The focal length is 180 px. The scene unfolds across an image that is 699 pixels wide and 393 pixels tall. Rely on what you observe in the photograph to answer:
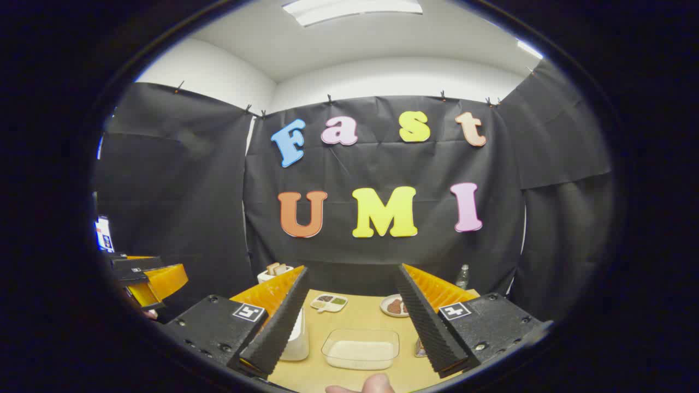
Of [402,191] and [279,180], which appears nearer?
[402,191]

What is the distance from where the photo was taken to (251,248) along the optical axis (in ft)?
3.356

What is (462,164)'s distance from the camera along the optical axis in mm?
904

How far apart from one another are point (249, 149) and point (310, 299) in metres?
1.159

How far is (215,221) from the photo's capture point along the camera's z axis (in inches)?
31.71

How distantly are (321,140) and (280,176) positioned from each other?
1.240 feet

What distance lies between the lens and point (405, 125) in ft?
3.326

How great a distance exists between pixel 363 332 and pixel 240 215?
98.7cm

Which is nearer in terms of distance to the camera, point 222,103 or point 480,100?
point 222,103

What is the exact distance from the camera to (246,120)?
3.151 feet

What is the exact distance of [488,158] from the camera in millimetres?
849

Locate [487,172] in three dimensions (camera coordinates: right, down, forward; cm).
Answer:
(84.6, -20.0, 83.5)

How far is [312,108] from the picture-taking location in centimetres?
108.2

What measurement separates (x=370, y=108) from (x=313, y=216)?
88.5cm

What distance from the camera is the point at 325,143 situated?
3.468 ft

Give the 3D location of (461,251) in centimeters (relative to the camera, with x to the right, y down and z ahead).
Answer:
(60.5, 32.1, 79.6)

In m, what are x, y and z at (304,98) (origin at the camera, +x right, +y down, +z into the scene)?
(-0.484, -1.193, 1.481)

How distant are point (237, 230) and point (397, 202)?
982 millimetres

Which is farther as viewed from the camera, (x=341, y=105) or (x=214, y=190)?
(x=341, y=105)

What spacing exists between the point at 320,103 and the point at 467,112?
3.644 feet

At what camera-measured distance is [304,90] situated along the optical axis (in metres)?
1.506
